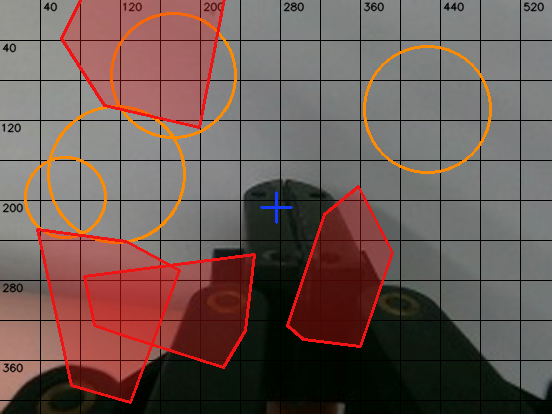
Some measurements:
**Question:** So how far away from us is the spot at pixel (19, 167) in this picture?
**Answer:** The range from the camera to the spot at pixel (19, 167) is 0.11 meters.

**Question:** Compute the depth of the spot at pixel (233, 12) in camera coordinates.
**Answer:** The distance between the lens and the spot at pixel (233, 12) is 0.12 meters.

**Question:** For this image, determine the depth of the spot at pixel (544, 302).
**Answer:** The distance between the lens and the spot at pixel (544, 302) is 0.12 meters.

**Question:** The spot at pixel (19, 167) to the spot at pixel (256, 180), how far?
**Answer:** The distance separating the spot at pixel (19, 167) and the spot at pixel (256, 180) is roughly 0.06 meters.

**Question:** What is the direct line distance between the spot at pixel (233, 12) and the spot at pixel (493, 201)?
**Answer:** Taking depth into account, the spot at pixel (233, 12) and the spot at pixel (493, 201) are 0.08 meters apart.

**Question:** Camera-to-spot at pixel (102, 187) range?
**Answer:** Measured from the camera, the spot at pixel (102, 187) is 0.12 meters away.

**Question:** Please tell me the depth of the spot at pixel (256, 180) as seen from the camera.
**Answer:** The distance from the camera to the spot at pixel (256, 180) comes out to 0.12 meters.

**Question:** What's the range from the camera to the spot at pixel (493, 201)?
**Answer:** The z-distance from the camera to the spot at pixel (493, 201) is 0.12 meters.

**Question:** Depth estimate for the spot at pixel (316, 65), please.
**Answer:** Seen from the camera, the spot at pixel (316, 65) lies at a depth of 0.12 meters.

